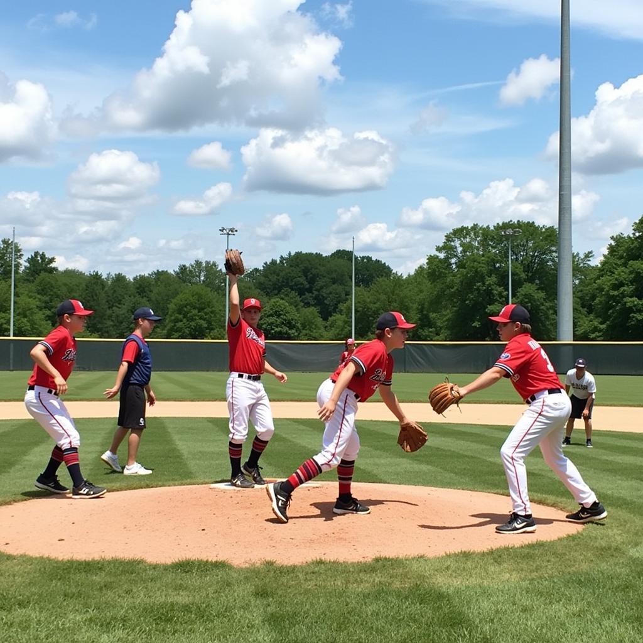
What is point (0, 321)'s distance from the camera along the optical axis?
79688mm

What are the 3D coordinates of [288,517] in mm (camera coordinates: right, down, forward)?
(-280, 1659, 6656)

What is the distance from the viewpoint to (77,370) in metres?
39.9

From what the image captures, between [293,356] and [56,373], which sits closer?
[56,373]

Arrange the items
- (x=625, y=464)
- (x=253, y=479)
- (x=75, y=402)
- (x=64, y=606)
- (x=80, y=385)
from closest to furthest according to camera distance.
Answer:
(x=64, y=606)
(x=253, y=479)
(x=625, y=464)
(x=75, y=402)
(x=80, y=385)

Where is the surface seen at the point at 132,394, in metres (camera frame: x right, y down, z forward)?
(-2.36, 0.90, 9.77)

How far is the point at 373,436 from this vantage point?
570 inches

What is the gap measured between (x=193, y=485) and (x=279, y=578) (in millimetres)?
3668

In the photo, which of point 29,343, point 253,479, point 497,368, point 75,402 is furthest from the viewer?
point 29,343

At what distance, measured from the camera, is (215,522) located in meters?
6.38

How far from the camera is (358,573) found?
514 centimetres

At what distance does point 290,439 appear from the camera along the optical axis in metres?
13.7

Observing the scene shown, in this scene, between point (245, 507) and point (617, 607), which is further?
point (245, 507)

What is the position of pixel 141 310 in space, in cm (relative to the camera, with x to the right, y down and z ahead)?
(-228, -14, 997)

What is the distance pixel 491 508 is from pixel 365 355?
211 cm

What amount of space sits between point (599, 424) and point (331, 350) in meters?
23.6

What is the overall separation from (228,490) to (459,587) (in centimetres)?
319

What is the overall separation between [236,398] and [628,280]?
5833 centimetres

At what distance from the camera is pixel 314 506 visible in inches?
280

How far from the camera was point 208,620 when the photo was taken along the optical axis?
14.0ft

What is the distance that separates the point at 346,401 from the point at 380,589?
6.86ft

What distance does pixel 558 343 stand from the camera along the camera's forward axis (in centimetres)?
3494

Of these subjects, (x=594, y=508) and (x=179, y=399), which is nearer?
(x=594, y=508)
